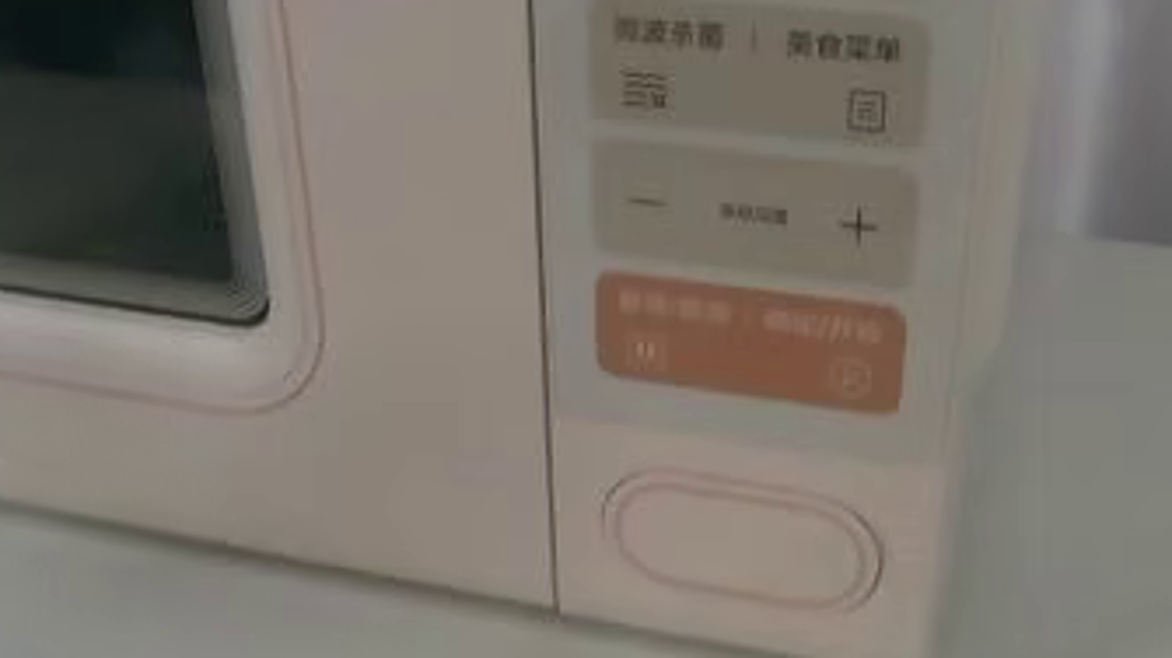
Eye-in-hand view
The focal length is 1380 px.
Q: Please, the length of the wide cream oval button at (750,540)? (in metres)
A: Approx. 0.057 metres
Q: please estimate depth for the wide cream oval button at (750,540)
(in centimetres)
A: Approx. 27.9 centimetres
